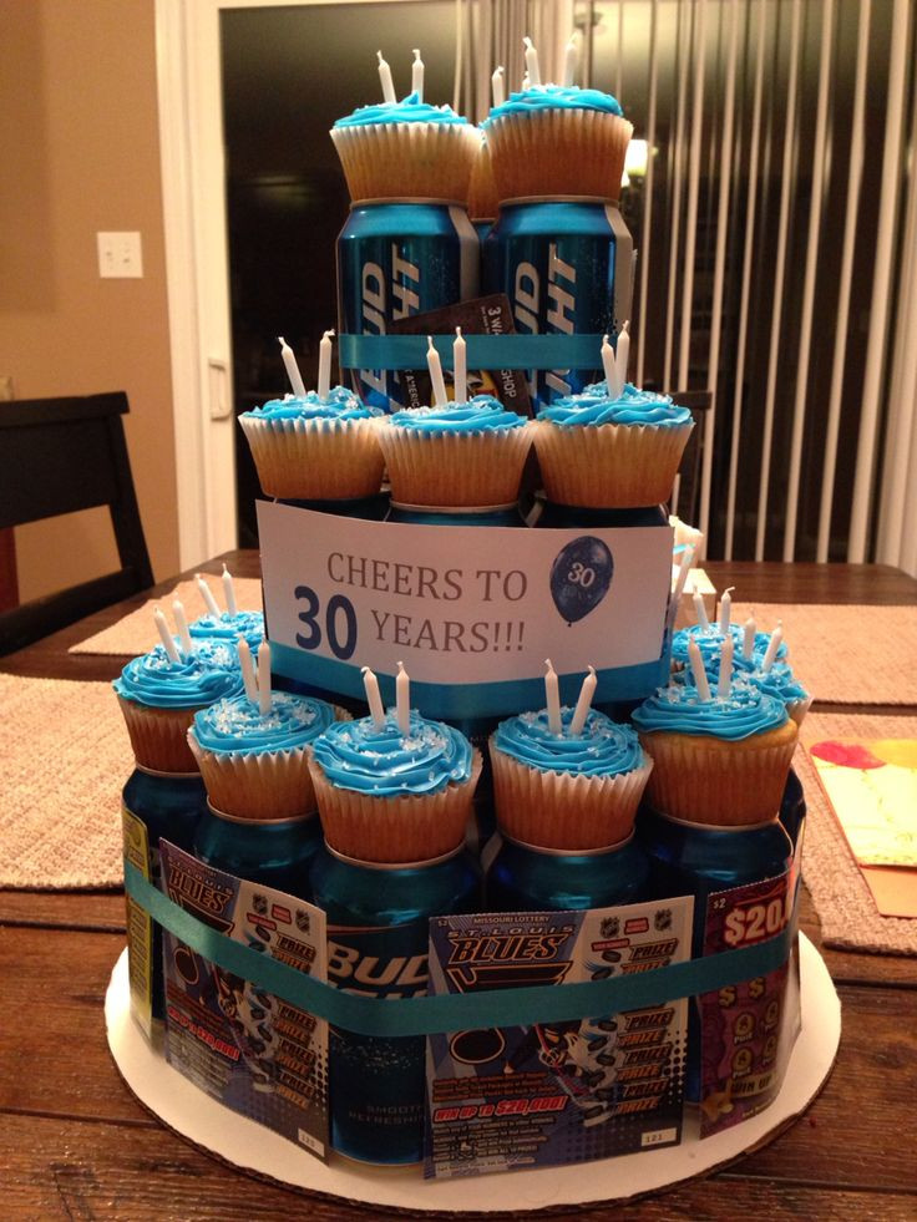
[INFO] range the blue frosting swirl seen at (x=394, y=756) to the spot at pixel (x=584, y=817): 8.2 centimeters
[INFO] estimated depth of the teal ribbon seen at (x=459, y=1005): 65.0 centimeters
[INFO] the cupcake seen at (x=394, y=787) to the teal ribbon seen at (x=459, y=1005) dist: 9.2 centimeters
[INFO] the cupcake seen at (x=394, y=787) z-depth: 63.9 centimeters
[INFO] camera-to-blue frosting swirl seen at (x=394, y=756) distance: 65.2 centimeters
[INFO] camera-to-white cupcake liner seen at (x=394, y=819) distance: 64.5 centimeters
